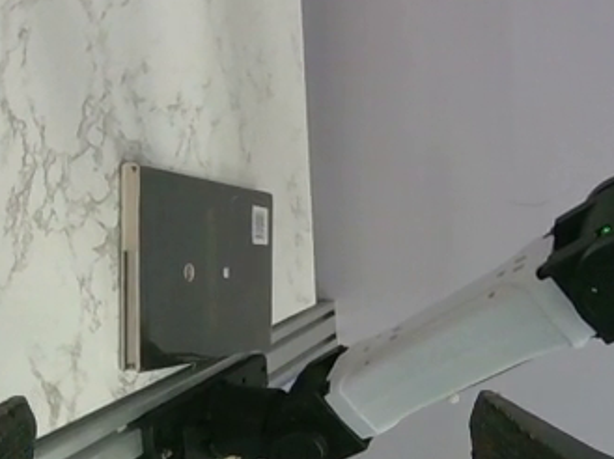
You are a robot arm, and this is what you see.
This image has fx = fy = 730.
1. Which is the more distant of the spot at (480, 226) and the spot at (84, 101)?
The spot at (480, 226) lies farther out.
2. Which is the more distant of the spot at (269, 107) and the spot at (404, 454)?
The spot at (404, 454) lies farther out.
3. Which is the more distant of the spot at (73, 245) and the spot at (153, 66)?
The spot at (153, 66) lies farther out.
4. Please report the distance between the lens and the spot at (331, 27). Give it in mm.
Looks like 869 mm.
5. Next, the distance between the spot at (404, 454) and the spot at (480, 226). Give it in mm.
Roughly 295 mm.
